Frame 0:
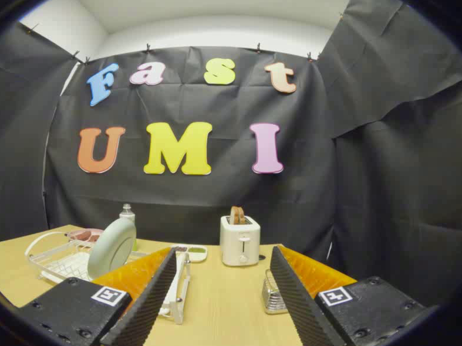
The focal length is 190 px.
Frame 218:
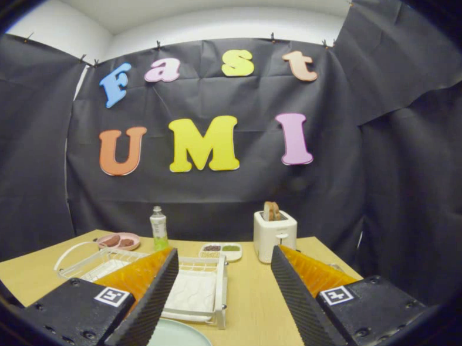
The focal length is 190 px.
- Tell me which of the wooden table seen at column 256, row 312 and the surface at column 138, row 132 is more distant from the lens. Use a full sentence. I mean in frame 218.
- Of the wooden table seen at column 256, row 312 and the surface at column 138, row 132, the one with the larger depth is the surface at column 138, row 132.
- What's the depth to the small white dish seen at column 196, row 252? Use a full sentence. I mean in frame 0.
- Measured from the camera, the small white dish seen at column 196, row 252 is 25.6 inches away.
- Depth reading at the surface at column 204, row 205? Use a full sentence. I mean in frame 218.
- The surface at column 204, row 205 has a depth from the camera of 34.8 inches.
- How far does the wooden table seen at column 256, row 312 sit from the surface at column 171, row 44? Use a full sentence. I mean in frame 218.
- A straight line from the surface at column 171, row 44 to the wooden table seen at column 256, row 312 would be 63.4 inches long.
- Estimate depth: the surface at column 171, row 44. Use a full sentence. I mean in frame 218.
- The range from the camera to the surface at column 171, row 44 is 38.1 inches.
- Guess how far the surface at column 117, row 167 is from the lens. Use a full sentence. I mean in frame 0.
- The surface at column 117, row 167 lies at roughly 34.0 inches from the camera.
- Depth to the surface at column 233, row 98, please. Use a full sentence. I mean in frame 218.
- The camera's distance to the surface at column 233, row 98 comes out to 37.2 inches.
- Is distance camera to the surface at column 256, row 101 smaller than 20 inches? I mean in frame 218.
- No
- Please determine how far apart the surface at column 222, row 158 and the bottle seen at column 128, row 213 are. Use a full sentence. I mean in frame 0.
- The estimated distance from the bottle seen at column 128, row 213 to the surface at column 222, row 158 is 21.3 inches.
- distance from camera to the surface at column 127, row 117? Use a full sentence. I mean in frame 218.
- The camera is separated from the surface at column 127, row 117 by 36.2 inches.
